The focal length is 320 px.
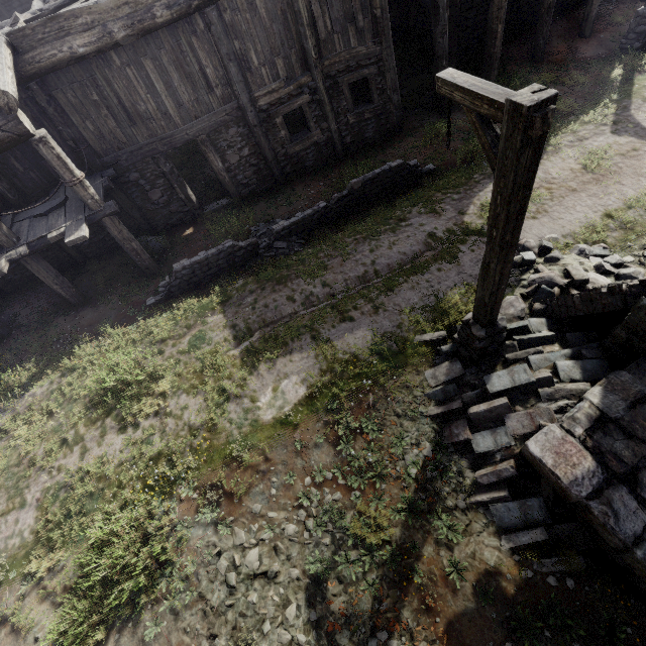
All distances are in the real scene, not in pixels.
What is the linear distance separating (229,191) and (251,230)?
2.12 meters

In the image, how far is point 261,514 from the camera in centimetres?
565

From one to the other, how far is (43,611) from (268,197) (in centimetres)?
1154

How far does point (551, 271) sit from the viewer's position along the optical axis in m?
6.78

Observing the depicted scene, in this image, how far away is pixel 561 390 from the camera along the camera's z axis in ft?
17.0

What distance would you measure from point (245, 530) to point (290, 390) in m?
2.58

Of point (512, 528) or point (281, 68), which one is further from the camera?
point (281, 68)

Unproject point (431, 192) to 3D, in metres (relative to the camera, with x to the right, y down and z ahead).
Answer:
(3.31, -3.99, 9.85)

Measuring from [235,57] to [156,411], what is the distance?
382 inches

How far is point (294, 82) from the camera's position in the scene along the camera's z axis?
10.1 m

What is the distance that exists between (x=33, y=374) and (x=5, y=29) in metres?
8.59

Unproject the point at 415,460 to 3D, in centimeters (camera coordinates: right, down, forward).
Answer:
(161, 241, 564)

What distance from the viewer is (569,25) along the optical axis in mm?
14133

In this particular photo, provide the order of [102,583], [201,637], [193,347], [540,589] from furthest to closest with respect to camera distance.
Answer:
[193,347], [102,583], [201,637], [540,589]

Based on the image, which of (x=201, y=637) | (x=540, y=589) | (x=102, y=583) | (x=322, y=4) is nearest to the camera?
(x=540, y=589)

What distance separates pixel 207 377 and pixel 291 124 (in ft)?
40.0

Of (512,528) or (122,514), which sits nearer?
(512,528)

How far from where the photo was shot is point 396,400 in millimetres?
6398

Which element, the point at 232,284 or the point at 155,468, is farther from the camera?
the point at 232,284

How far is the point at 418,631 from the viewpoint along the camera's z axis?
14.6ft

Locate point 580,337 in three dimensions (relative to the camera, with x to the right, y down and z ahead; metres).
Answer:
(4.72, 0.27, 5.91)

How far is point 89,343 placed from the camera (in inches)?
345

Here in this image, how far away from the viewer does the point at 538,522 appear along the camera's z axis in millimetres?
4742
